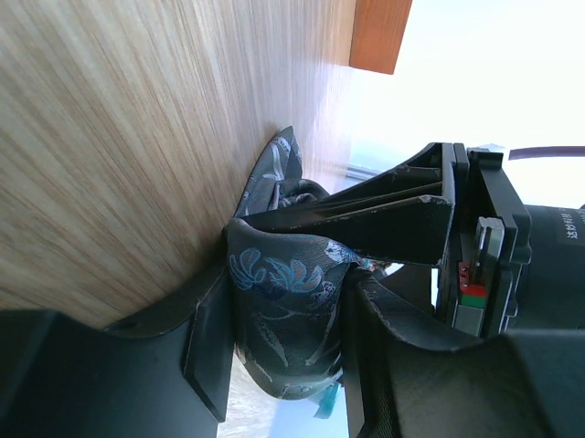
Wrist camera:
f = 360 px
Which is nearest the camera out of the surface at column 193, row 330 and the surface at column 507, row 303?
Options: the surface at column 193, row 330 | the surface at column 507, row 303
Answer: the surface at column 193, row 330
At what distance from the camera does the surface at column 236, row 283 appear?
Options: 8.8 inches | 4.1 inches | 2.8 inches | 6.0 inches
Answer: 4.1 inches
6.8 inches — is the surface at column 460, row 290 closer than that to the camera?
Options: No | Yes
Answer: Yes
Depth estimate for the surface at column 507, row 17, please.
Options: 20.7 inches | 12.7 inches
Answer: 20.7 inches
the camera and the surface at column 98, row 152 less than 1.8 inches apart?
Options: No | Yes
Answer: No
I want to know how far the surface at column 66, row 45 is from the camera.
Options: 1.0 inches | 3.9 inches | 0.5 inches | 2.0 inches
Answer: 2.0 inches
What is the Euclidean distance between the surface at column 507, row 17 and the surface at column 507, row 303?
Options: 22.9 inches | 67.7 inches | 39.4 inches
Answer: 22.9 inches
